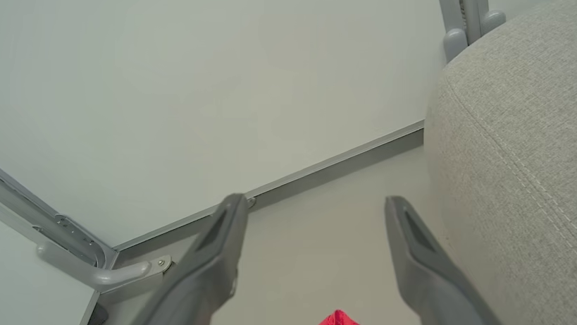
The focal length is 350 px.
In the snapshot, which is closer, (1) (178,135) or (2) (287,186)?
(1) (178,135)

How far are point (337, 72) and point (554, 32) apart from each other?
42.6 centimetres

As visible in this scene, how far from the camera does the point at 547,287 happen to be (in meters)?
0.203

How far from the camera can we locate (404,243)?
8.5 centimetres

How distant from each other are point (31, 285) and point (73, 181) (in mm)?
255

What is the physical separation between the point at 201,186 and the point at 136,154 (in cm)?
16.3

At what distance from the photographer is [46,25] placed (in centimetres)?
64.4

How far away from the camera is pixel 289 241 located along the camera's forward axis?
80.6cm

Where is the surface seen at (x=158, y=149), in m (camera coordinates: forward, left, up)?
(0.805, 0.293, 0.028)

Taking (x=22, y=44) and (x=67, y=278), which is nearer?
(x=22, y=44)

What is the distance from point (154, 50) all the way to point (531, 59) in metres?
0.600

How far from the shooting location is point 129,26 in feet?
2.124

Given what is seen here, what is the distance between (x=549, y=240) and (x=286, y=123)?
1.956 feet

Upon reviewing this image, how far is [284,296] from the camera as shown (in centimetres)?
69.5

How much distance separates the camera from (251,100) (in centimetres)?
73.3

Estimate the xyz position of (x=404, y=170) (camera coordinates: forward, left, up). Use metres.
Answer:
(0.796, -0.266, -0.016)

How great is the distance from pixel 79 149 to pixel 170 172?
0.202 m

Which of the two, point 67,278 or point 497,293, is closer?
point 497,293

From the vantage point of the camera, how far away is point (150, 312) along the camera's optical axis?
7.0 cm

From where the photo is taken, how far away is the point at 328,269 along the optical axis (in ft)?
2.265

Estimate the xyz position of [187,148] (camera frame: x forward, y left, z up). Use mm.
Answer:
(803, 227, 31)

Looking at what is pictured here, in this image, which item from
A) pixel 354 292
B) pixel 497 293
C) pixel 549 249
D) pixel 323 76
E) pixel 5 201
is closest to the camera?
pixel 549 249

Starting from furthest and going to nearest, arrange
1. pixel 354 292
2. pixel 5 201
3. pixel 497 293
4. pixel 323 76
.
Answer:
pixel 5 201
pixel 323 76
pixel 354 292
pixel 497 293
